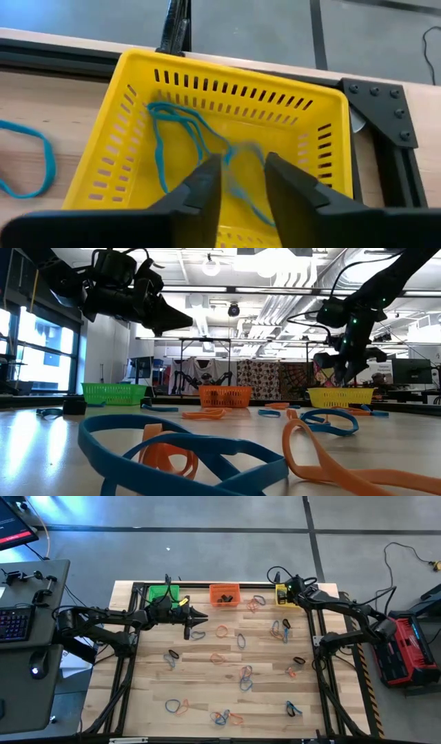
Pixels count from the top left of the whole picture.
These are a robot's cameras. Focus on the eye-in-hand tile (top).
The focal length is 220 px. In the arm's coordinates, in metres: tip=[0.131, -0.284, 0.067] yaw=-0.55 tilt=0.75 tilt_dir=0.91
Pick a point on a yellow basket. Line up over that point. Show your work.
Yellow basket: pixel (324, 138)
Where the gripper would land: (228, 181)
Error right in the picture ~ 0.065 m
Error up in the picture ~ 0.027 m
Picture right, in the arm's axes = (cos(yaw), sin(yaw)) = (cos(-0.55), sin(-0.55)) = (0.853, -0.523)
Picture up, in the arm's axes = (-sin(yaw), cos(yaw)) = (0.523, 0.853)
Move = error right * picture right + error up * picture up = 0.065 * (0.853, -0.523) + 0.027 * (0.523, 0.853) = (0.070, -0.011) m
New position = tip + move = (0.131, -0.284) + (0.070, -0.011) = (0.201, -0.295) m
Distance to move = sqrt(0.070**2 + (-0.011)**2) = 0.071 m
Lined up already (within 0.02 m)? 0.071 >= 0.02, so no
